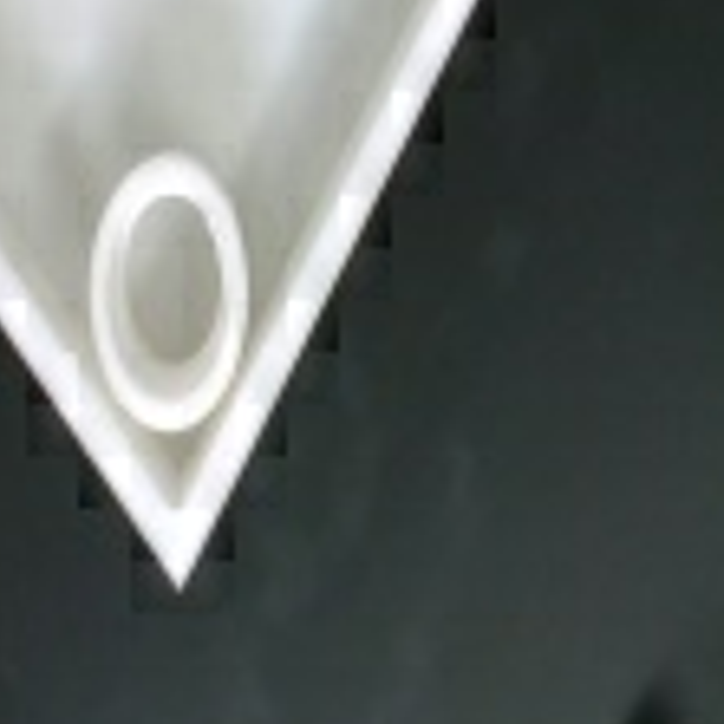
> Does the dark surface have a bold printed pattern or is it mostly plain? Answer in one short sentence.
It is mostly plain, with only faint, blurry smudges.
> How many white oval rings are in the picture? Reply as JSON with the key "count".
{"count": 1}
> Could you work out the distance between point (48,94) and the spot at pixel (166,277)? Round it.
4 centimetres
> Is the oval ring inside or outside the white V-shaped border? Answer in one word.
Inside
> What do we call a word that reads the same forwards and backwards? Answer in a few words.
A palindrome
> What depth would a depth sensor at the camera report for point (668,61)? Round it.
25 centimetres
